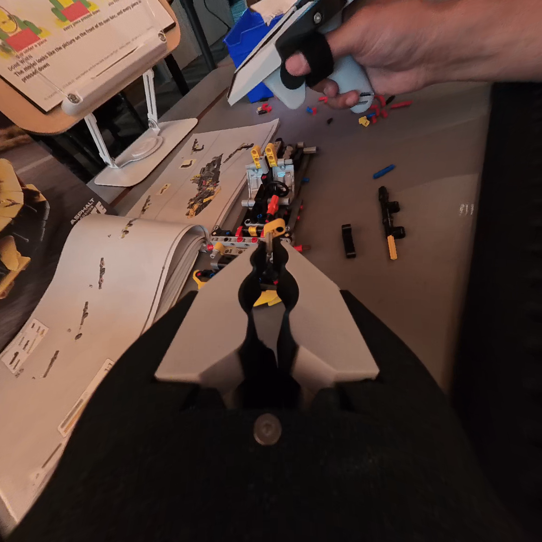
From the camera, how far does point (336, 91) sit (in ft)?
0.82

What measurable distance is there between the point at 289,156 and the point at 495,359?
0.873 feet

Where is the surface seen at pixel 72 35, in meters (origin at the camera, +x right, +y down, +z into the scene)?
(-0.275, -0.326, 0.315)

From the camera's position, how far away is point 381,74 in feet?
0.79

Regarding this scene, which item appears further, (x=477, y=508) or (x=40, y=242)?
(x=40, y=242)

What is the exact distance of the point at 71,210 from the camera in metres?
0.32

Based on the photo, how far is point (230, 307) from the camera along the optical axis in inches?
3.44

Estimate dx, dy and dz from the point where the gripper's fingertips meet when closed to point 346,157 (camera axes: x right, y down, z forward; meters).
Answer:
(0.094, -0.126, 0.129)

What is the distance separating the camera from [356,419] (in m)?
0.05

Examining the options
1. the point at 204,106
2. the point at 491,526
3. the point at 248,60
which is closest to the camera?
the point at 491,526

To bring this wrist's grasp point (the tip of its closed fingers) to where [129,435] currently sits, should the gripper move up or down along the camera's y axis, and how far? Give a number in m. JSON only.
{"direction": "down", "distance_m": 0.052}

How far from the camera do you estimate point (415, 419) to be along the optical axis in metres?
0.06

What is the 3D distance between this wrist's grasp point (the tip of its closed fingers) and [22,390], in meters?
0.30

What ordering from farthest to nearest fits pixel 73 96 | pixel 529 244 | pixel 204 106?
pixel 204 106 → pixel 73 96 → pixel 529 244

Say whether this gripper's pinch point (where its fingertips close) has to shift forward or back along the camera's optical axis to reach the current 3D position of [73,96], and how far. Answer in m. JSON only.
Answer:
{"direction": "forward", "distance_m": 0.155}

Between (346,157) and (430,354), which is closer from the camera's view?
(430,354)

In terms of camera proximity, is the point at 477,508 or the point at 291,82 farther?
the point at 291,82

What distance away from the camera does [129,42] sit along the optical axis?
358 millimetres

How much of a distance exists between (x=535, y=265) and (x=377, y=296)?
0.09m

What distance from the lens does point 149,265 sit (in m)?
0.24

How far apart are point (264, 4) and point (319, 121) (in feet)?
0.50

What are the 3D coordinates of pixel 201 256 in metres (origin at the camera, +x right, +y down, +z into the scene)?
(-0.081, -0.017, 0.266)

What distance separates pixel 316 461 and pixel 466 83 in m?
0.46

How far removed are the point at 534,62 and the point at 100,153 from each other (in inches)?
24.43

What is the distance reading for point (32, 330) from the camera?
0.28m

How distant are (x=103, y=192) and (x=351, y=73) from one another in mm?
472

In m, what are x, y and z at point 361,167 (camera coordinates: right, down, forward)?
(0.106, -0.121, 0.265)
